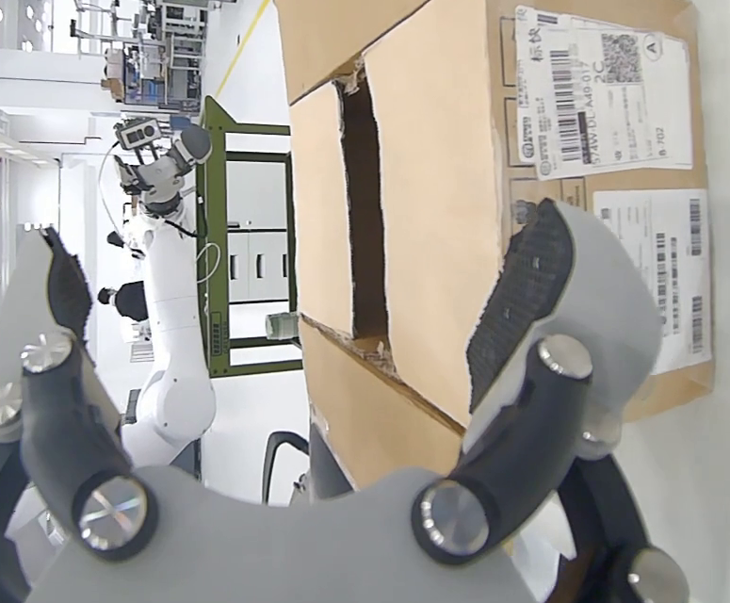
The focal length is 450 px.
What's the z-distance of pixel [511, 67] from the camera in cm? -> About 20.1 centimeters.
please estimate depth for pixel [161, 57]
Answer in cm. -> About 492.1 centimeters.
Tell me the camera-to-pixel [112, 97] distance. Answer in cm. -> About 489.3 centimeters.
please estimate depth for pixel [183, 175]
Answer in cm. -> About 62.8 centimeters.
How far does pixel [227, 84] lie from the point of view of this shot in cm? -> About 421.9 centimeters.
